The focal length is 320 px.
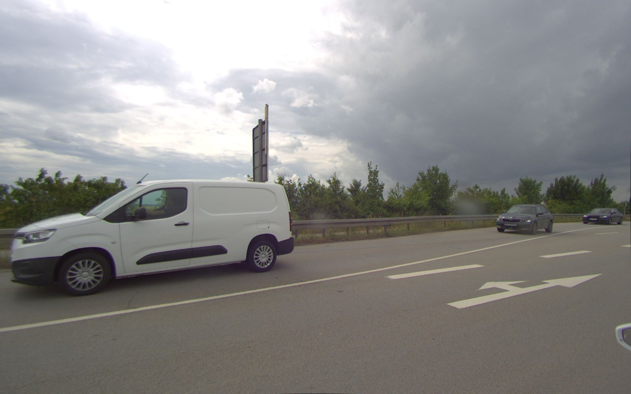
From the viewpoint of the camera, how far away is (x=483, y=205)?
3234cm

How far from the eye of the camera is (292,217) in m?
7.14

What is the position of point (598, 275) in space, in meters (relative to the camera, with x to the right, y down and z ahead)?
(6.09, 1.59, 7.02)

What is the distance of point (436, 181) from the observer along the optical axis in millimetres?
29691

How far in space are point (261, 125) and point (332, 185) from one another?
7285 millimetres

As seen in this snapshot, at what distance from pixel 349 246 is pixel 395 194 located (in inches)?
701

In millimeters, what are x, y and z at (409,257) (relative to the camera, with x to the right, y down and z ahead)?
(2477, 1516, 8759)

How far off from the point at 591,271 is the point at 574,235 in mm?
10204

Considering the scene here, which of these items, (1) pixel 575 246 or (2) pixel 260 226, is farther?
(1) pixel 575 246

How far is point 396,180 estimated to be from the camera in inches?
1068

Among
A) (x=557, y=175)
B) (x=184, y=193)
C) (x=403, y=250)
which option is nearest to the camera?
(x=184, y=193)

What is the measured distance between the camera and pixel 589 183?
48.9 m

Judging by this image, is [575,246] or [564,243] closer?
[575,246]

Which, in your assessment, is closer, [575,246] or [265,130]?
[575,246]

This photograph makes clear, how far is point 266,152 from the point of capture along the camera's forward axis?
49.5 ft

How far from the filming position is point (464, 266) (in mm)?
7588

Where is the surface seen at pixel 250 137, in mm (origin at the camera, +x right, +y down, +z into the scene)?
(-3545, -3167, 17153)

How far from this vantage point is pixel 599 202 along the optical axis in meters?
47.4

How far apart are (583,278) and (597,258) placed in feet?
11.7

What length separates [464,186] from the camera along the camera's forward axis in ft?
115

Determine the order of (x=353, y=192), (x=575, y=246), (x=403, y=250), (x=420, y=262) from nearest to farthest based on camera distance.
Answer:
(x=420, y=262) → (x=403, y=250) → (x=575, y=246) → (x=353, y=192)

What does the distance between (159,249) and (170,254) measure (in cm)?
21

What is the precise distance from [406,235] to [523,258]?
5414mm
